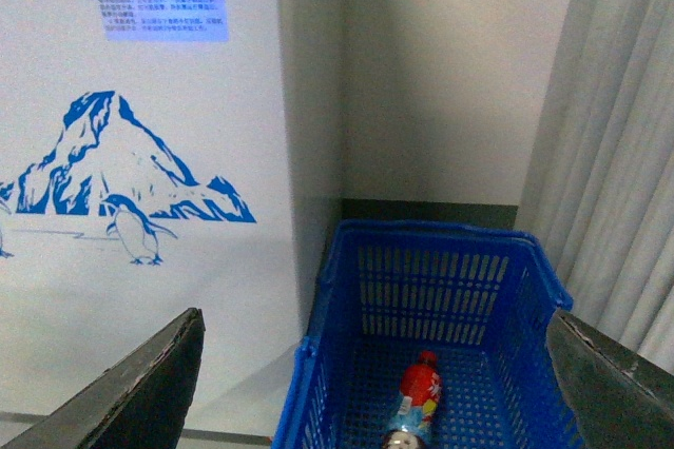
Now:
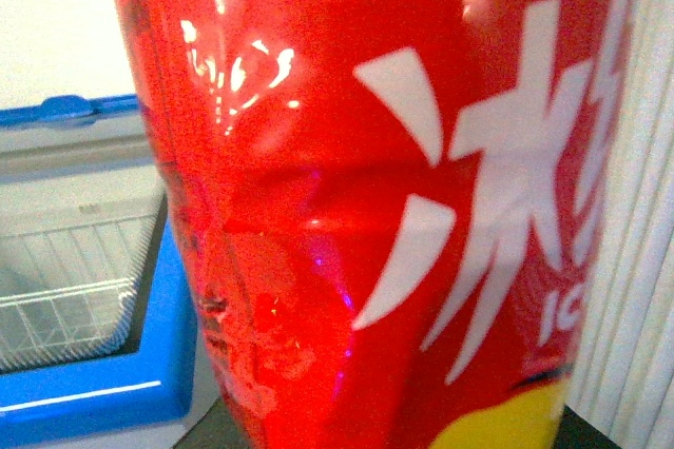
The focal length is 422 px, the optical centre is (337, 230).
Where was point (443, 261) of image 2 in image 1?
out of view
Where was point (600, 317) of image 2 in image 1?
out of view
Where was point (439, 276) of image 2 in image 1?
out of view
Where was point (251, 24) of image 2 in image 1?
out of view
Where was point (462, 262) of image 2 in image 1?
out of view
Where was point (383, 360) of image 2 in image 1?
out of view
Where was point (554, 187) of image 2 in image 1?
out of view
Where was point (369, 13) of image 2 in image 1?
out of view
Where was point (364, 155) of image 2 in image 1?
out of view
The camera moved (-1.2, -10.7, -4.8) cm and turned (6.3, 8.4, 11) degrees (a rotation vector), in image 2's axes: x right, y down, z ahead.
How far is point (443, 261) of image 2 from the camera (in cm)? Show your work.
Match in image 1: out of view, so can't triangulate
Estimated depth ≈ 5.6 cm
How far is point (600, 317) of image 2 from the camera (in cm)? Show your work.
Match in image 1: out of view, so can't triangulate
Estimated depth ≈ 50.8 cm
